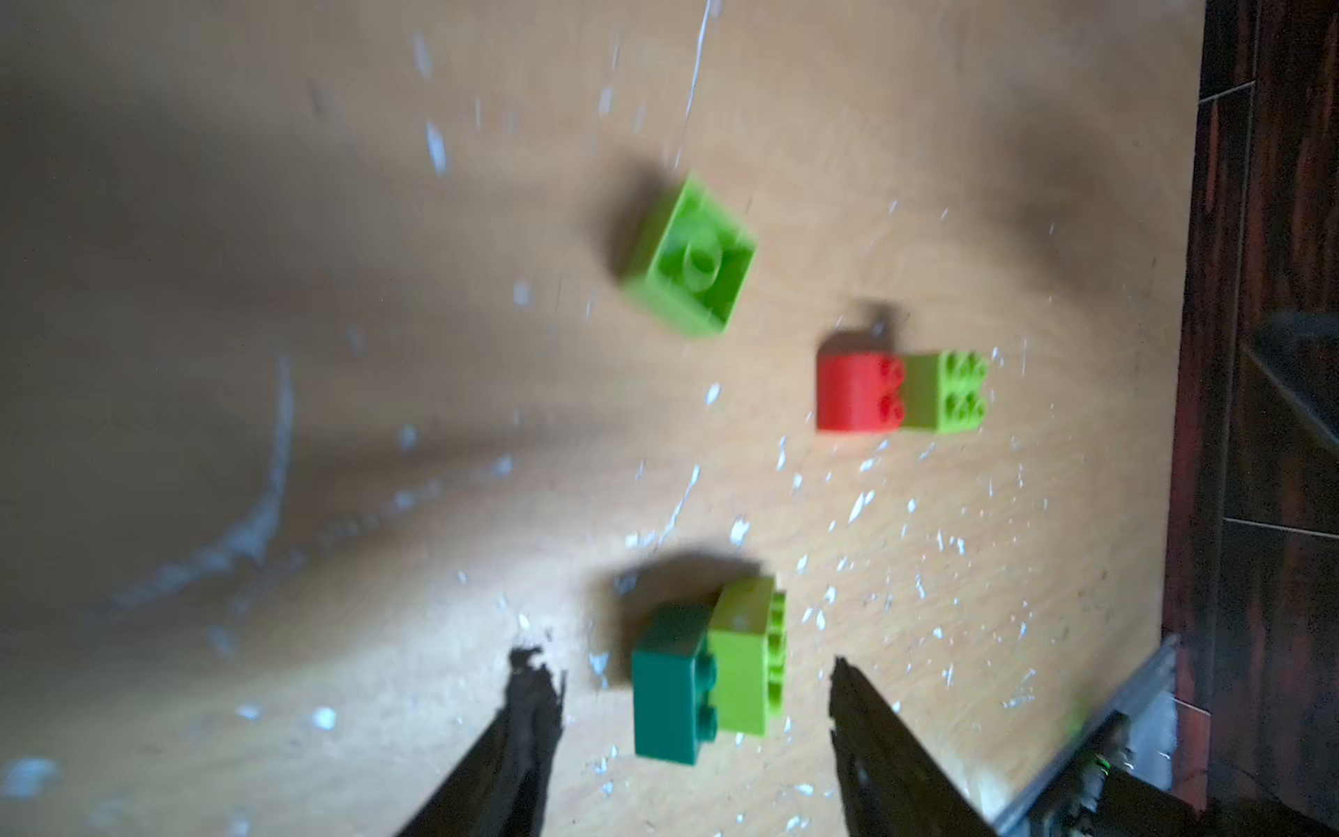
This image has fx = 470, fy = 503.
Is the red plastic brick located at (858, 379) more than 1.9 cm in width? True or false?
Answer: True
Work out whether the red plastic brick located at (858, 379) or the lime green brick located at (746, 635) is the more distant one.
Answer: The red plastic brick
